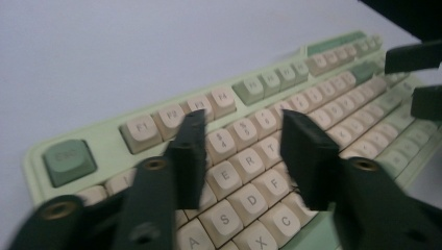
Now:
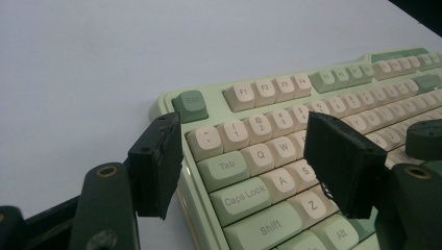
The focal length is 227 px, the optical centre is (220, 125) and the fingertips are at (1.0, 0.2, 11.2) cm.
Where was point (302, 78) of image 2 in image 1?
[223, 92]
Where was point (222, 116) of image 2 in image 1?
[118, 162]
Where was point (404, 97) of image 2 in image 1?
[342, 93]
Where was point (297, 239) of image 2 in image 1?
out of view
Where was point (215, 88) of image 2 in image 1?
[102, 127]
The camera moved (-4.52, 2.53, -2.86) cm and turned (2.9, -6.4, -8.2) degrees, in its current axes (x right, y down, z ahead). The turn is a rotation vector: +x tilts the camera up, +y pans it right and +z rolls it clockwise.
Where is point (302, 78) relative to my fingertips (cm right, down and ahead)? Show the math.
Match in image 1: (223, 92)
Lens distortion: small
With the camera's turn undone = (223, 92) rotated by (-2.9, 6.4, 8.2) degrees = (252, 106)
Shift in x = 252 - 302 = -50 px
Pixels from centre = 252 - 220 = 32 px
Depth = (focal length * move right - pixels from centre * move ahead) / shift = (227 * (-4.52) - 32 * (-2.86)) / (-50) = (-1026.04 - (-91.52)) / (-50) = -934.52 / (-50) = 18.7 cm
Right of the camera = (x - centre x) * depth / focal length = (302 - 220) * 18.7 / 227 = 6.8 cm
Down from the camera = (y - centre y) * depth / focal length = (78 - 125) * 18.7 / 227 = -3.9 cm
Offset = (right, down, depth) - fingertips = (6.8, -3.9, 18.7) - (1.0, 0.2, 11.2) = (5.8, -4.1, 7.5) cm
Between the fingers? no
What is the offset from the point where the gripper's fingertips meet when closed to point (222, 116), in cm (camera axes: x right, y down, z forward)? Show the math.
Match in image 1: (118, 162)
Lens distortion: small
With the camera's turn undone = (118, 162) rotated by (-2.9, 6.4, 8.2) degrees = (142, 159)
Shift in x = 142 - 222 = -80 px
Pixels from centre = 142 - 220 = -78 px
Depth = (focal length * move right - pixels from centre * move ahead) / shift = (227 * (-4.52) - (-78) * (-2.86)) / (-80) = (-1026.04 - 223.08) / (-80) = -1249.12 / (-80) = 15.6 cm
Right of the camera = (x - centre x) * depth / focal length = (222 - 220) * 15.6 / 227 = 0.1 cm
Down from the camera = (y - centre y) * depth / focal length = (116 - 125) * 15.6 / 227 = -0.6 cm
Offset = (right, down, depth) - fingertips = (0.1, -0.6, 15.6) - (1.0, 0.2, 11.2) = (-0.9, -0.8, 4.4) cm
Between the fingers? no
